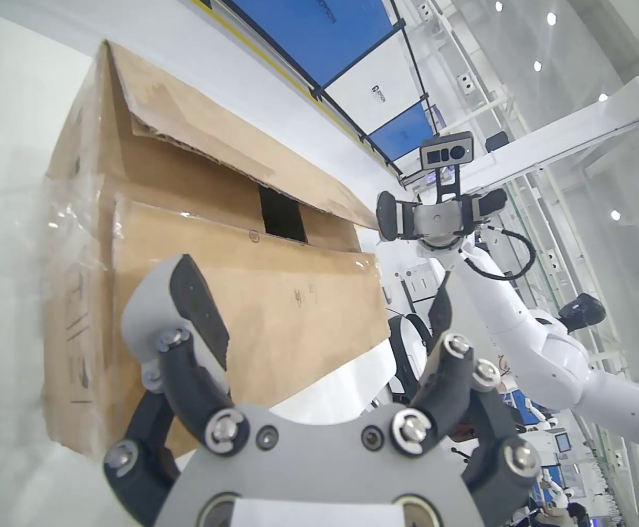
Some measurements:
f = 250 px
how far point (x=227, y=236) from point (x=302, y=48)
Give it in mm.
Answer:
2962 mm
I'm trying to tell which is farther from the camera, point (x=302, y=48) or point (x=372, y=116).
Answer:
Point (x=372, y=116)
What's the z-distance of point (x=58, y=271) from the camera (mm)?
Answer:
142 mm
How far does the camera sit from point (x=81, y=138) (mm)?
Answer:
141 mm
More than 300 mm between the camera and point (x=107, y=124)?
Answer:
Nope
